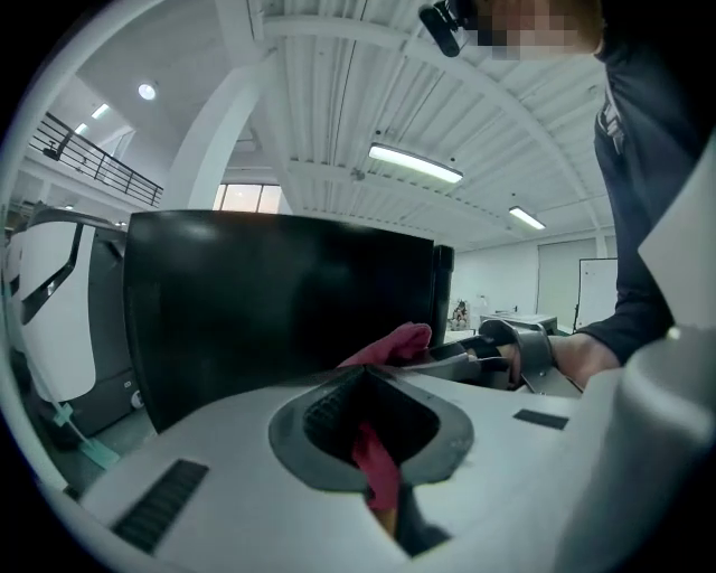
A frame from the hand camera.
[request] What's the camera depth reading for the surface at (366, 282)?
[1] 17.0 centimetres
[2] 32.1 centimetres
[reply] [1]
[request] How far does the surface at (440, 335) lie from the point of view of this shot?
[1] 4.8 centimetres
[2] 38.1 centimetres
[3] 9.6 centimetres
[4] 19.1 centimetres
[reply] [4]
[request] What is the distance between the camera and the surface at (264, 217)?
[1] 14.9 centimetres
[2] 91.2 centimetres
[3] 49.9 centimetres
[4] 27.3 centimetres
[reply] [1]
